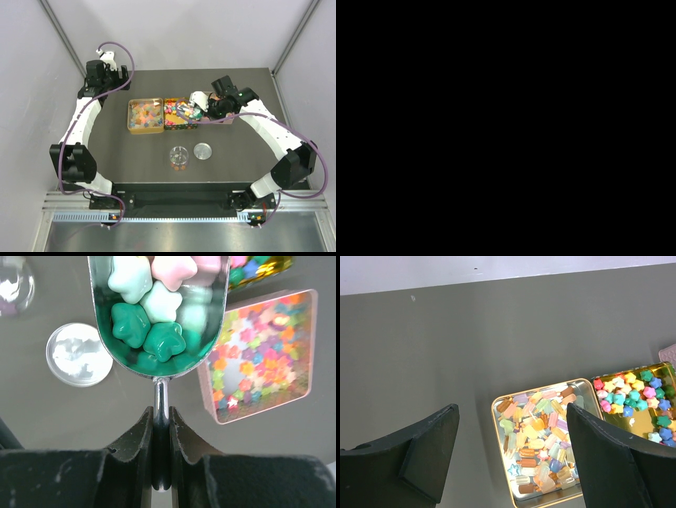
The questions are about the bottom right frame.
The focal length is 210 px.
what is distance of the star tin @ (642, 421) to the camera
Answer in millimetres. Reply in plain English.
The camera sees the star tin @ (642, 421) at a depth of 403mm.
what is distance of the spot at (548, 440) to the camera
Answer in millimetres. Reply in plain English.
The camera sees the spot at (548, 440) at a depth of 379mm.
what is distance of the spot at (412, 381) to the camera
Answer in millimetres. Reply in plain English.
The camera sees the spot at (412, 381) at a depth of 390mm.
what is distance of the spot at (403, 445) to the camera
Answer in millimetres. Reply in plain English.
The camera sees the spot at (403, 445) at a depth of 76mm.
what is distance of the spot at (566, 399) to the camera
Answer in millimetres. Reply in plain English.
The camera sees the spot at (566, 399) at a depth of 400mm.
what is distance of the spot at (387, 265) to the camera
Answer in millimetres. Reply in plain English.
The camera sees the spot at (387, 265) at a depth of 371mm.
